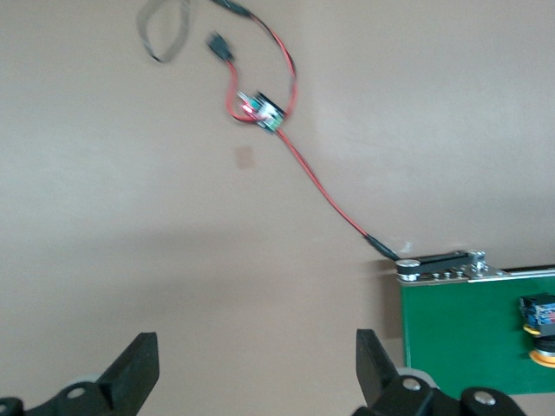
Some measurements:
Question: how much deeper in the frame is point <371, 50> than point <92, 386>
[A] 0.342 meters
[B] 0.734 meters
Answer: [A]

Question: Depth estimate for point <478, 123>, please.
[A] 0.094 meters
[B] 0.159 meters
[C] 0.269 meters
[D] 0.456 meters
Answer: [D]

Question: Is it point <455, 321> or point <185, 226> that's closer to the camera?
[A] point <185, 226>
[B] point <455, 321>
Answer: [B]

